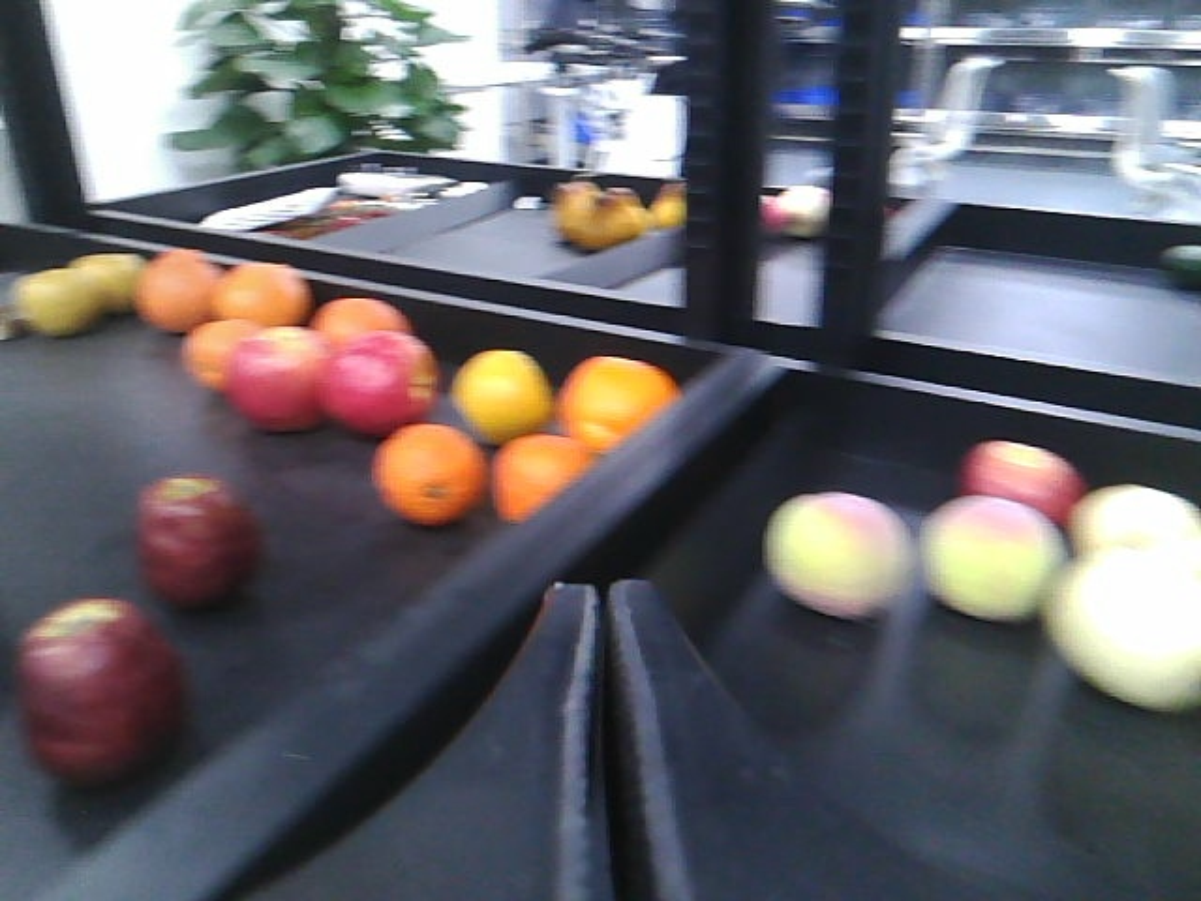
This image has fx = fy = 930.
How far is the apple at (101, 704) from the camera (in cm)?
43.4
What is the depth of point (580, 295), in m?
1.03
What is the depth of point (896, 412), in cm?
78.3
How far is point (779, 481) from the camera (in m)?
0.76
